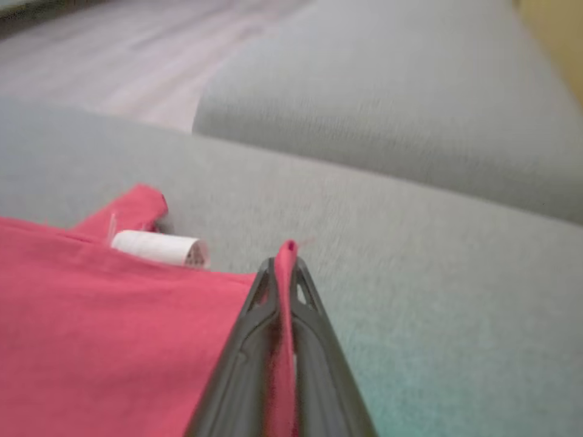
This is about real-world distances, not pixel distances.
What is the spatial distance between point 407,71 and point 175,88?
0.969 metres

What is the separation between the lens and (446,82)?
1.184ft

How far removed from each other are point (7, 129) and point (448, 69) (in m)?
0.459

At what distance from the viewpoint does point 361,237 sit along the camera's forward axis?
16.9 cm

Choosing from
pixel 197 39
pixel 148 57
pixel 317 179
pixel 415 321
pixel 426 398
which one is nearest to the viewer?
pixel 426 398

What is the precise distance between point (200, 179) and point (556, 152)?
0.355 meters

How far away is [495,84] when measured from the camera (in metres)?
0.362

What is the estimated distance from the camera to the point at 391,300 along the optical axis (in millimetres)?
140

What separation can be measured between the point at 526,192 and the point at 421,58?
0.206 metres

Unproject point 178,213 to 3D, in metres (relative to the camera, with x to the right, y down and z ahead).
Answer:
(-0.066, -0.003, 0.172)

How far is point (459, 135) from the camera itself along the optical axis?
0.316 meters

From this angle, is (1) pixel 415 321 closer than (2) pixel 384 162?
Yes

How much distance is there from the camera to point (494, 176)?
1.015ft

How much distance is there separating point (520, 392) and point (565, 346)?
0.120 ft

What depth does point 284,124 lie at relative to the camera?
0.337m

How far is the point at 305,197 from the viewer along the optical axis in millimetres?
191

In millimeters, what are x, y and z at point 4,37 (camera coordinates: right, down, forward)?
(-1488, -948, 1483)

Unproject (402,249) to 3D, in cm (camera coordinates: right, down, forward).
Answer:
(6.0, 1.7, 16.4)

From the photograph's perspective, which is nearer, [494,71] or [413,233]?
[413,233]

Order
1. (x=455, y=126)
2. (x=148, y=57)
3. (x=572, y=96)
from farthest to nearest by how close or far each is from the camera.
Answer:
(x=148, y=57) > (x=572, y=96) > (x=455, y=126)

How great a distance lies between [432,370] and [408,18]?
51.9 centimetres

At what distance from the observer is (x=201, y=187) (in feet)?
0.629

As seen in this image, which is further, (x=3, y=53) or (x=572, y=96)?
(x=3, y=53)
